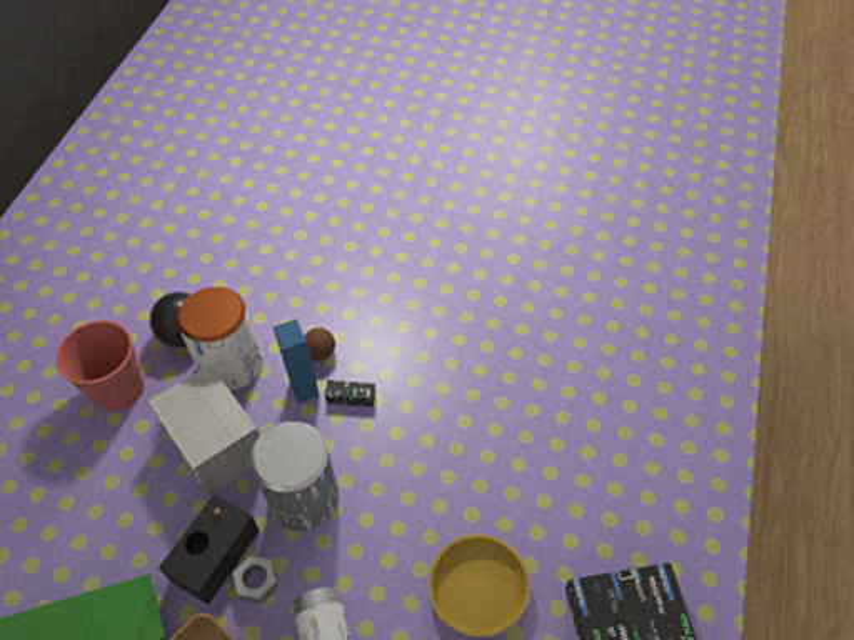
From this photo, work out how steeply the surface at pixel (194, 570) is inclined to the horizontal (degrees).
0
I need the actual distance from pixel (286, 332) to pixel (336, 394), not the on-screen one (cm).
10.6
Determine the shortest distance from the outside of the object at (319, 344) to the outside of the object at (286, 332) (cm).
1.0
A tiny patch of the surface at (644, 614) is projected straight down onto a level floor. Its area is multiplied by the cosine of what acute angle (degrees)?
0
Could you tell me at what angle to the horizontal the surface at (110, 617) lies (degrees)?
12
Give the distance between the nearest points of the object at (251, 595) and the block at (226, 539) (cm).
0.9
